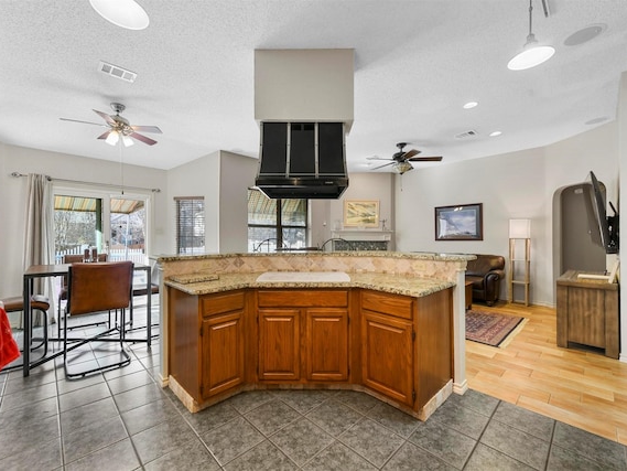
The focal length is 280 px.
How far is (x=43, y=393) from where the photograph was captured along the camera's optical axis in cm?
224

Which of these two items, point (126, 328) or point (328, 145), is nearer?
point (328, 145)

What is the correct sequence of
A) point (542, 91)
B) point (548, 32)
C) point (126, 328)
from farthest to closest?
point (126, 328), point (542, 91), point (548, 32)

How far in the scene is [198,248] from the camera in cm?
549

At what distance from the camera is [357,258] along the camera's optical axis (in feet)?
8.91

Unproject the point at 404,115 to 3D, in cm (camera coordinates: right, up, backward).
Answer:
(115, 151, -363)

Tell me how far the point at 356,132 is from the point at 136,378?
13.1 feet

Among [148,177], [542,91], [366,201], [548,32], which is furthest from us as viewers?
[366,201]

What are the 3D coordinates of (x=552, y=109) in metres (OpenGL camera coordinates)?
(2.88, 1.51, -3.53)

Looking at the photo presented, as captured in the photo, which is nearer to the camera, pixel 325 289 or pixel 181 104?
pixel 325 289

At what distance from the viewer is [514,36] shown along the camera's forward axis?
87.5 inches

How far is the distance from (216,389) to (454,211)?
5.68m

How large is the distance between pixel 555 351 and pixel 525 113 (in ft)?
9.16

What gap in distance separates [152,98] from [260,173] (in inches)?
66.6

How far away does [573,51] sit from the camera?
2.43 metres

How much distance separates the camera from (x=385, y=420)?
1.95 m

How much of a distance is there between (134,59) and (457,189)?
19.2 ft

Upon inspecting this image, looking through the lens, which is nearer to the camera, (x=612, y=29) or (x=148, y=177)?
(x=612, y=29)

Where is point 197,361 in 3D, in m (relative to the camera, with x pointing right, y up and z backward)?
(-0.81, -0.88, -1.96)

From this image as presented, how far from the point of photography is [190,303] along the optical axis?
2.02 metres

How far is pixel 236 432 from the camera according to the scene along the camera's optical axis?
1.80m

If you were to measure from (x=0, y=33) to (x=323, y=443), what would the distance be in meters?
3.51

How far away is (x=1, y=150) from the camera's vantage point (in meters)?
4.04
